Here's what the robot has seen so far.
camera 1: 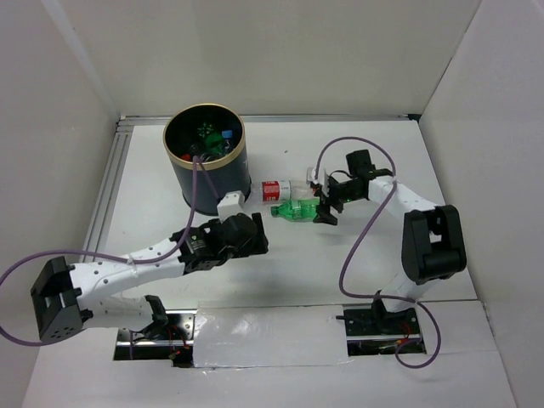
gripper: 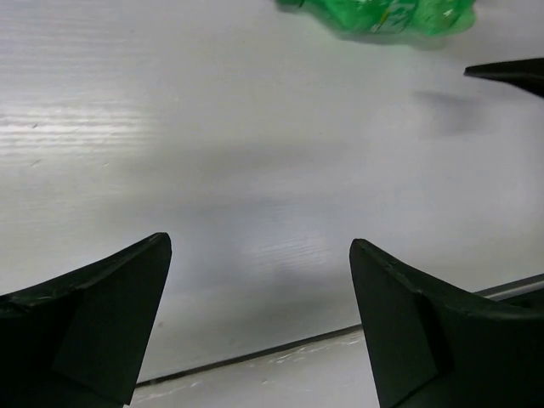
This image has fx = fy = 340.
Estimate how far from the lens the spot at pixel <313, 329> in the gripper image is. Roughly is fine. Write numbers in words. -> three hundred eight millimetres
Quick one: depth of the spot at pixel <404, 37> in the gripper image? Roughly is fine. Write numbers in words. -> two hundred ninety-five millimetres
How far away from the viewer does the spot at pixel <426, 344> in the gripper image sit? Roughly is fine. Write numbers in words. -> seventy-six millimetres
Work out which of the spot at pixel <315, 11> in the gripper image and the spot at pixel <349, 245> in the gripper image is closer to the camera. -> the spot at pixel <315, 11> in the gripper image
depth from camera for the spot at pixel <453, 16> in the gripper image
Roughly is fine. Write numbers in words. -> two hundred forty-nine millimetres
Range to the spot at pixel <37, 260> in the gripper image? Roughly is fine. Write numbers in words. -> two hundred twenty-four millimetres
